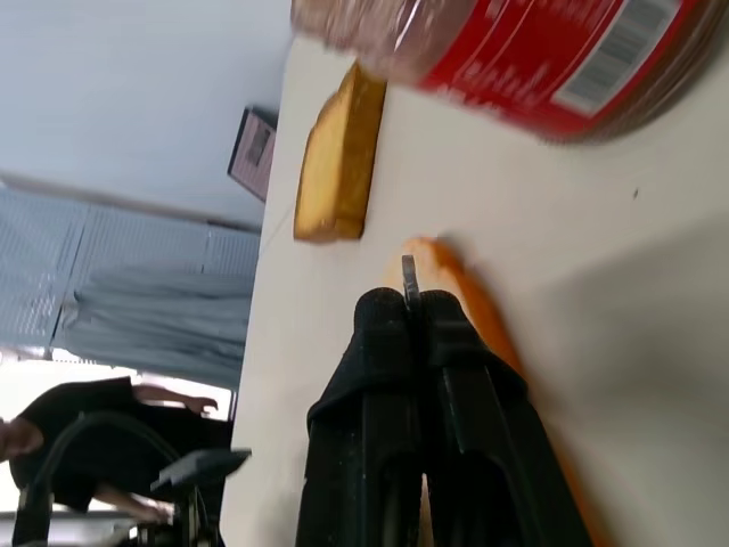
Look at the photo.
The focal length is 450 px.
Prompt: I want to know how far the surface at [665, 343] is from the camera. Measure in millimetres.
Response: 92

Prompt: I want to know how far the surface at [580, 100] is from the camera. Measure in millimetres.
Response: 103

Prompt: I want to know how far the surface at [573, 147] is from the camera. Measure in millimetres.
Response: 128

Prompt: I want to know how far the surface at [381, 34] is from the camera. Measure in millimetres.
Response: 93

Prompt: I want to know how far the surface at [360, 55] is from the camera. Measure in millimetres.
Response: 104

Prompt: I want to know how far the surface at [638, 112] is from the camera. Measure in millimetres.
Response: 106

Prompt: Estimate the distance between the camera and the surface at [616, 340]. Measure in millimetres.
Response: 102

